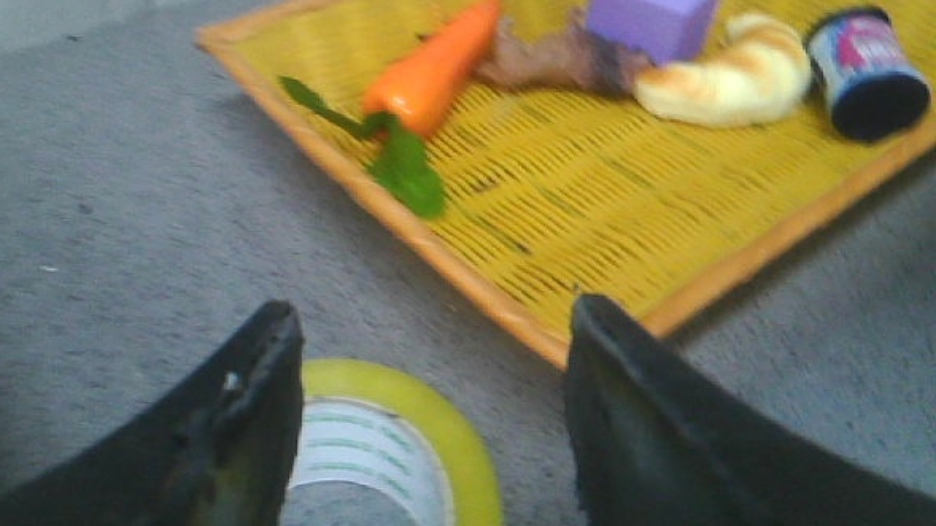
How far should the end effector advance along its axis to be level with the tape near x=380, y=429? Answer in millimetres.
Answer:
~118 mm.
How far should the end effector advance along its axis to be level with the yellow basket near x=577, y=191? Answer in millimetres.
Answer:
~280 mm.
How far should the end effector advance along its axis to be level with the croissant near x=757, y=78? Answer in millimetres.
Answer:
~324 mm.
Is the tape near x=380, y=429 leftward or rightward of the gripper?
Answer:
Left.
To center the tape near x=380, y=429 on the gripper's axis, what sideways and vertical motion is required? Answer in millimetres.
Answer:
Left 14 mm, then down 103 mm.
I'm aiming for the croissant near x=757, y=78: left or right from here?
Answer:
Right.
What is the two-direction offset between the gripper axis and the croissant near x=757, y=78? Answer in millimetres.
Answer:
Right 186 mm, then down 35 mm.
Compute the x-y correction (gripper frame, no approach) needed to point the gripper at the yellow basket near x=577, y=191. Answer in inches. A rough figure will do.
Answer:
Right 3 in, then down 3 in.
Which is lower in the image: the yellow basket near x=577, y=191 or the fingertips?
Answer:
The fingertips.
